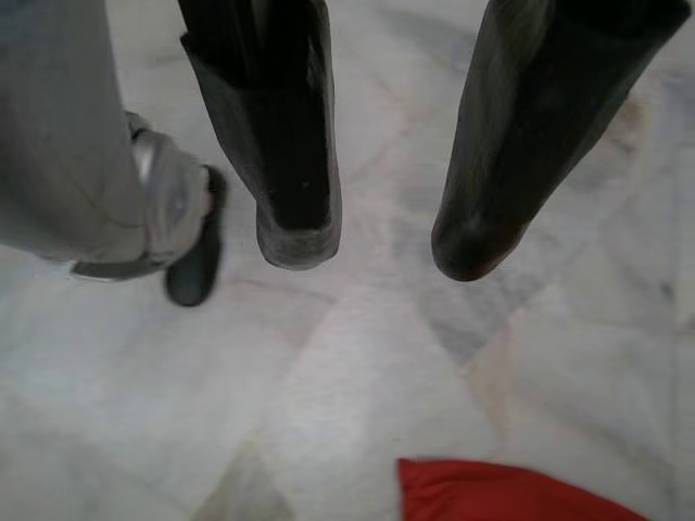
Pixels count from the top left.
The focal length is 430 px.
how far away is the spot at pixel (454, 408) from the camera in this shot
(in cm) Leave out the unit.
59.5
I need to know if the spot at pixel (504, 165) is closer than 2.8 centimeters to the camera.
No
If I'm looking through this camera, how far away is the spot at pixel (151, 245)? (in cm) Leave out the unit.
28.0
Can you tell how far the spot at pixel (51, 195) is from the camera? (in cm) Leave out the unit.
18.3
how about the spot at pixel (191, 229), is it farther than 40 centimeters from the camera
No
